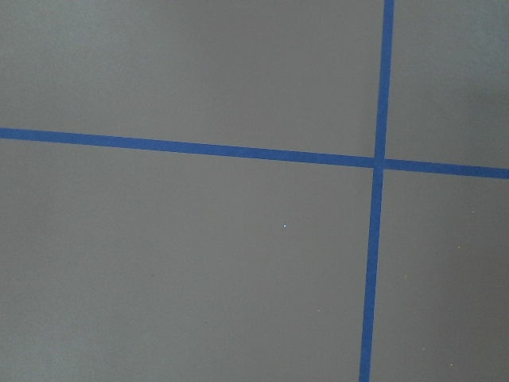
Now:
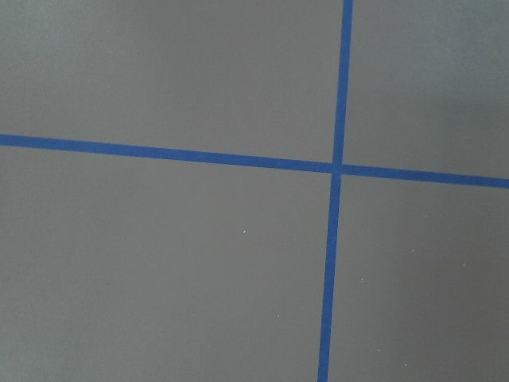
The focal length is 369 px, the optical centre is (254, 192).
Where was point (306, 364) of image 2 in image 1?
[348, 361]
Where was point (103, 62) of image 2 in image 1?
[148, 61]
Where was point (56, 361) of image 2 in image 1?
[104, 350]
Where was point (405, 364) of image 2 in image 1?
[450, 364]
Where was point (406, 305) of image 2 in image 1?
[451, 303]
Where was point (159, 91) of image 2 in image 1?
[201, 88]
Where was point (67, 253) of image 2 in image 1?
[115, 246]
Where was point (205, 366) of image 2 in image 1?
[246, 359]
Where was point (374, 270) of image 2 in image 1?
[417, 267]
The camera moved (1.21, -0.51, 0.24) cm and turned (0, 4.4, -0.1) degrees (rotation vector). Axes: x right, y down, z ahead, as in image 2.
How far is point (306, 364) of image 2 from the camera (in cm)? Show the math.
Match in image 1: (348, 361)
Lens distortion: small
Without the rotation = (348, 361) rotated by (0, -4.4, 0.1) degrees = (318, 358)
Disparity in x = 318 − 306 = 12 px
Pixels from centre = 318 − 254 = 64 px
Depth = (focal length × move right − pixels from centre × move ahead) ÷ disparity = (369 × 1.21 − 64 × 0.24) ÷ 12 = (446.49 − 15.36) ÷ 12 = 431.13 ÷ 12 = 35.9 cm
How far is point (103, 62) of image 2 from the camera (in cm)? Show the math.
Match in image 1: (148, 61)
Lens distortion: small
Without the rotation = (148, 61) rotated by (0, -4.4, 0.1) degrees = (117, 57)
Disparity in x = 117 − 103 = 14 px
Pixels from centre = 117 − 254 = -137 px
Depth = (focal length × move right − pixels from centre × move ahead) ÷ disparity = (369 × 1.21 − (-137) × 0.24) ÷ 14 = (446.49 − (-32.88)) ÷ 14 = 479.37 ÷ 14 = 34.2 cm
